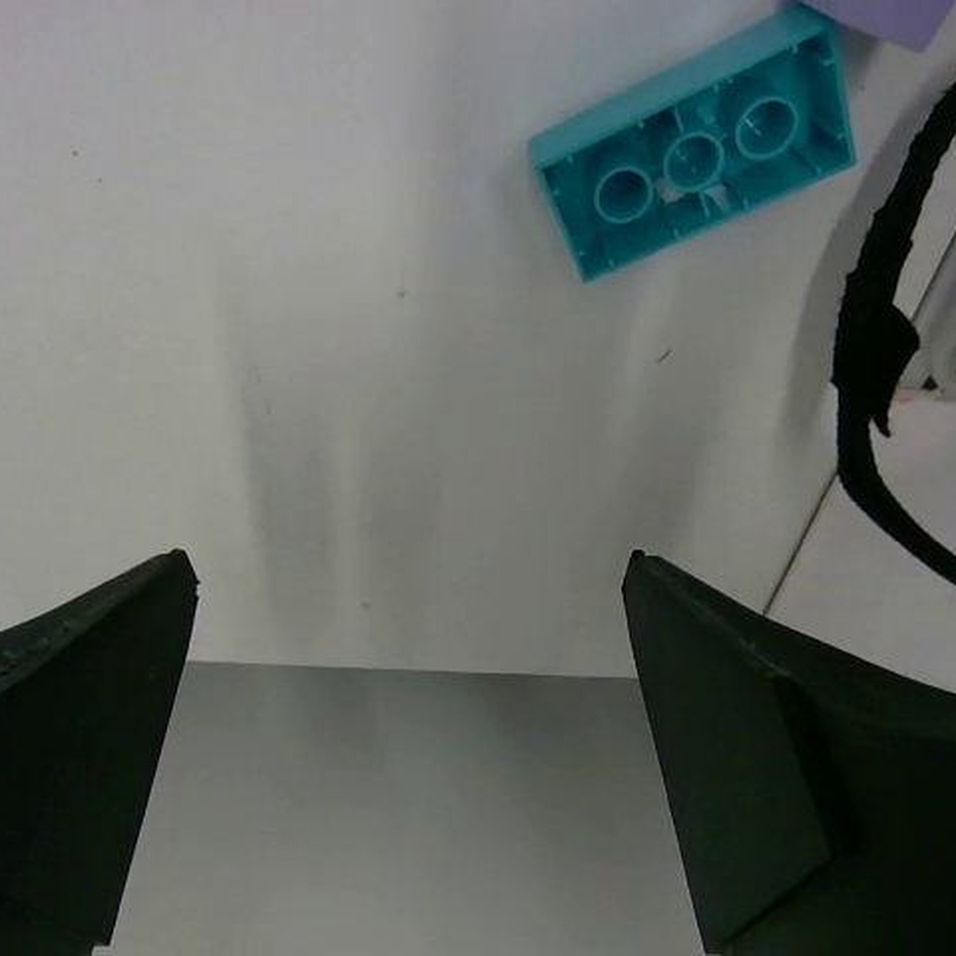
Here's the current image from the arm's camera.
Measured only along the gripper's pointing direction, how far away from the fingertips is the long teal plastic brick?
A. 3.1 in
B. 2.0 in
C. 5.0 in
D. 1.2 in
A
what sideways move puts the gripper in line with the long teal plastic brick?
A. left 2.8 in
B. right 2.8 in
B
